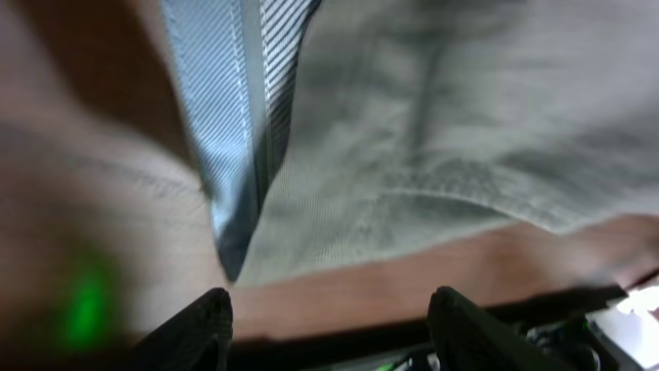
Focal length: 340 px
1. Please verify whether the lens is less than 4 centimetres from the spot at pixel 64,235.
No
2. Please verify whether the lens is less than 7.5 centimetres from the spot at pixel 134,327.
No
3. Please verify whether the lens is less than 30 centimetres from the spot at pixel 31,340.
Yes
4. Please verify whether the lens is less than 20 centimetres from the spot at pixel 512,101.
Yes
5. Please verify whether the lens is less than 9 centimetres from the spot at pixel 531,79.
No
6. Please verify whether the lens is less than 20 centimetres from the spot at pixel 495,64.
Yes
